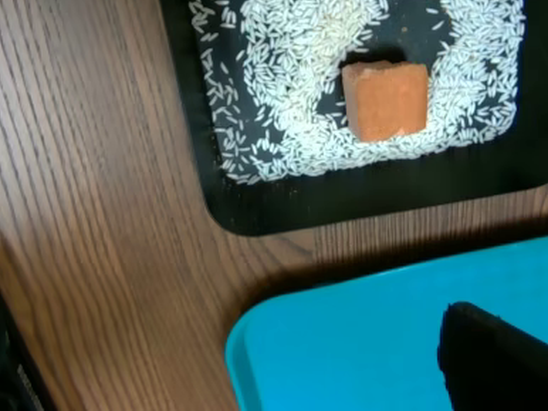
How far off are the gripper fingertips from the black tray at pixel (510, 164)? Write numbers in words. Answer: twenty-four centimetres
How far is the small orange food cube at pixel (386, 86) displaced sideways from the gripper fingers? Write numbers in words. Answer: eight centimetres to the right
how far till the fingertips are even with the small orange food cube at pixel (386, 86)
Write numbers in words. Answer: fourteen centimetres
